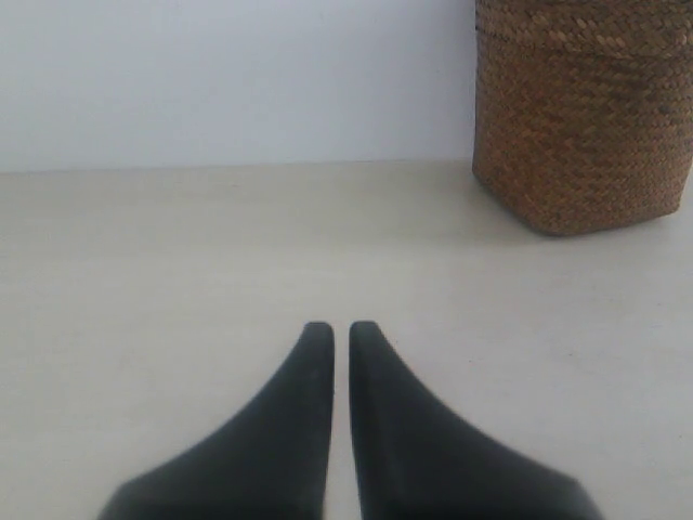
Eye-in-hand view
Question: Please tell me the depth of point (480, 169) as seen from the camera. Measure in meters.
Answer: 0.598 meters

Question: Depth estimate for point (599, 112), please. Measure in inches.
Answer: 17.4 inches

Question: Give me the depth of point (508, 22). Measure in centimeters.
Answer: 44.9 centimeters

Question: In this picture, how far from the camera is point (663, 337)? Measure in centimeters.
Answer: 40.2 centimeters

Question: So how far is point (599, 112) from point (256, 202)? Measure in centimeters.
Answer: 35.1 centimeters

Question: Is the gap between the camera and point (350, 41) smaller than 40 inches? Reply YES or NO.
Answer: YES

